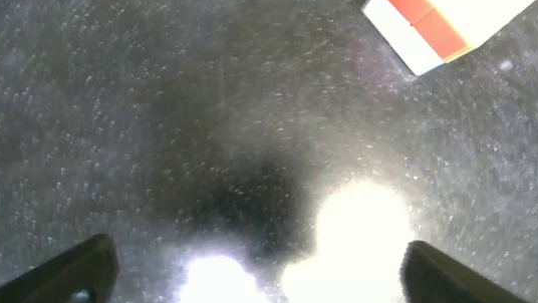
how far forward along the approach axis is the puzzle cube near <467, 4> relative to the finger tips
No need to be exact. 8 centimeters
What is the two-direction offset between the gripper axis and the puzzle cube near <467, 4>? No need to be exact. 9 centimeters right; 6 centimeters up
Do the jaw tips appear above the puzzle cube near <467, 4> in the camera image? no
